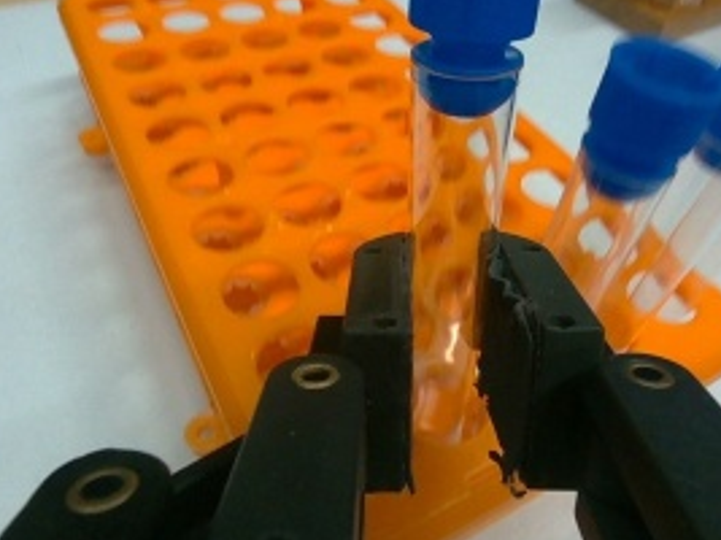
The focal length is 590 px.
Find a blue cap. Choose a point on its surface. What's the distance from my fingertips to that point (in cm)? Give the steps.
Where the fingertips would meet: pixel (441, 304), depth ≈ 11.4 cm
Blue cap: pixel (662, 87), depth ≈ 7.6 cm
Forward = object depth - fingertip depth = 7.6 - 11.4 = -3.8 cm
Right of the fingertips ≈ 2.6 cm
Down from the fingertips ≈ -3.1 cm
Straight-line distance = √(forward² + right² + down²) = √((-3.8)² + 2.6² + (-3.1)²) = 5.6 cm
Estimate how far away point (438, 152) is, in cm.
7.2
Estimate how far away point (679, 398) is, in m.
0.068
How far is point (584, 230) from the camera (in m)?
0.085
